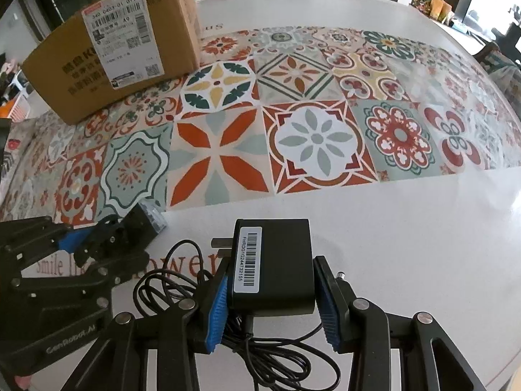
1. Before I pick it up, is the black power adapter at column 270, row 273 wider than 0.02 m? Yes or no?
yes
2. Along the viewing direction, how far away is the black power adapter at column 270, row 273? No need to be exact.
10 cm
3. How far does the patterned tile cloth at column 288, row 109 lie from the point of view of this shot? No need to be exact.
20 cm
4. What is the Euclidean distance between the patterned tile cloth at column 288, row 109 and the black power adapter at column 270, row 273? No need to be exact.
16 cm
